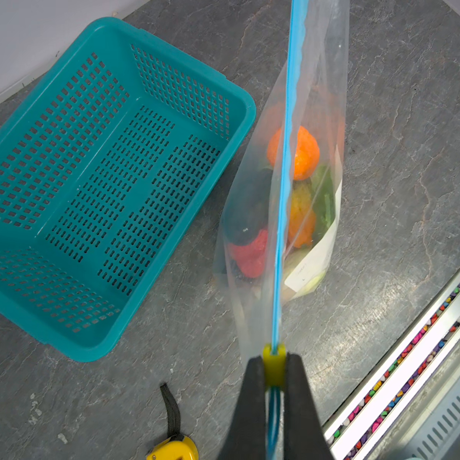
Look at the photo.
camera to the teal basket near (55, 229) distance pls
A. 246 mm
B. 399 mm
B
Is the teal basket near (55, 229) small enough across to fit a 100 mm opening?
A. Yes
B. No
B
